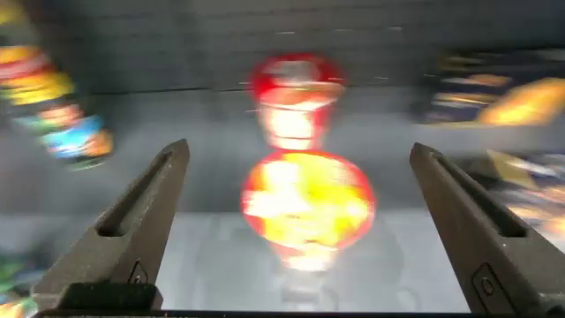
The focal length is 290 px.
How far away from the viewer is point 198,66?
0.40 metres

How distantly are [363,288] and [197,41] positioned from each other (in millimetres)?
353

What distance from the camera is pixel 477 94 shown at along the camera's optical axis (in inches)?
16.50

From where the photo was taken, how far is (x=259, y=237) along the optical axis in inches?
13.71

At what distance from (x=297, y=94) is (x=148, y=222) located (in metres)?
0.30

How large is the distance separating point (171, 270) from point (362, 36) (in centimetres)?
37.5

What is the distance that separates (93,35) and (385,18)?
36.6 centimetres

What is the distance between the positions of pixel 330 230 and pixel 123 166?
34.0cm

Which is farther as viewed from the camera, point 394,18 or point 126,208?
point 394,18

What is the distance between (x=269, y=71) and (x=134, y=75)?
0.19m

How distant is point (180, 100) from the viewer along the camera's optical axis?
435 mm

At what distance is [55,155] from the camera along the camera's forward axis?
456 mm

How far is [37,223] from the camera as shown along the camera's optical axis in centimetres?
37.9

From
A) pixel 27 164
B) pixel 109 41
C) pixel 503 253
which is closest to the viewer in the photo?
pixel 503 253

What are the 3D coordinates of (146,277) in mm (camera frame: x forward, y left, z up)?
(80, 38, -33)

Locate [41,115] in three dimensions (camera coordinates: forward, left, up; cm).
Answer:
(33.5, 28.0, 5.0)

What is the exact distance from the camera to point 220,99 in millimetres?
439

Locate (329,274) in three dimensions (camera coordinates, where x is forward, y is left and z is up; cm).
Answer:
(31.5, -5.3, -12.7)

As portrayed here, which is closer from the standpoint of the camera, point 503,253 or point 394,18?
point 503,253

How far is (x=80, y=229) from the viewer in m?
0.37

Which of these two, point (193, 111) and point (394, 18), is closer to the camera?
point (394, 18)

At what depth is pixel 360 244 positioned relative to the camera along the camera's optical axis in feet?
1.10

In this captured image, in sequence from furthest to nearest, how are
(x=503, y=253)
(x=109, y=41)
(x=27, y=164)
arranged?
1. (x=27, y=164)
2. (x=109, y=41)
3. (x=503, y=253)
